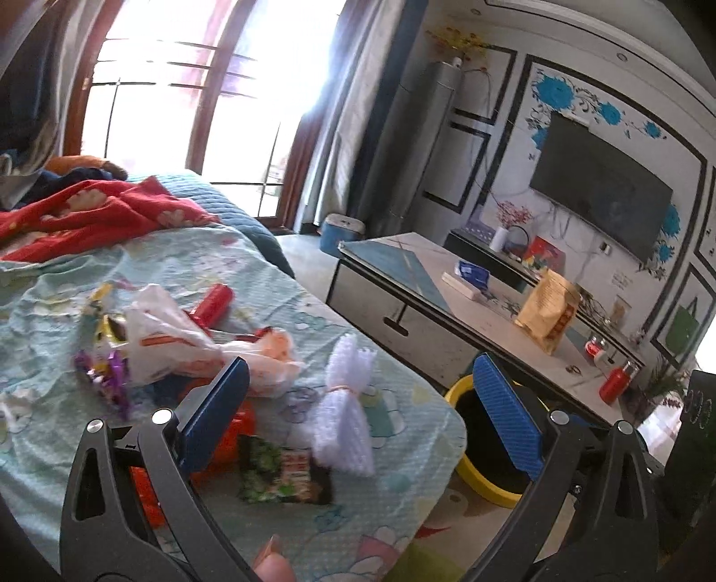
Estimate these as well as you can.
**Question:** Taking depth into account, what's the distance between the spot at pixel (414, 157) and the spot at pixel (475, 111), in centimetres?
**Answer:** 79.8

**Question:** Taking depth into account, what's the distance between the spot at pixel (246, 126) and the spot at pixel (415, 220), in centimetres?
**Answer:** 176.2

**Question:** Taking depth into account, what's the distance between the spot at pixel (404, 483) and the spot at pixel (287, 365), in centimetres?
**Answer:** 14.9

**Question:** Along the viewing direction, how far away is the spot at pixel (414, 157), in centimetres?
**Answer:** 213.2

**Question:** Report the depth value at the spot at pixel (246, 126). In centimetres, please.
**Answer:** 149.5

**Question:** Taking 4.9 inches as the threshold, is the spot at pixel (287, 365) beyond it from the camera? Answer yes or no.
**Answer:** yes

